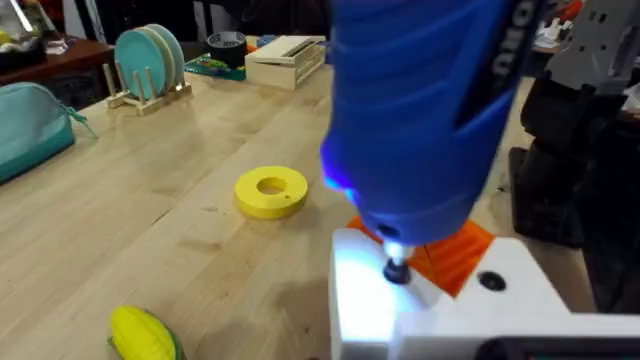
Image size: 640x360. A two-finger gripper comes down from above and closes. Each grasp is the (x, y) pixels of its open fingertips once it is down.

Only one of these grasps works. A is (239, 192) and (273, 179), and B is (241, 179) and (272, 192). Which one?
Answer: B

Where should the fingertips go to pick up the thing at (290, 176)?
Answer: [[260, 228], [272, 192]]

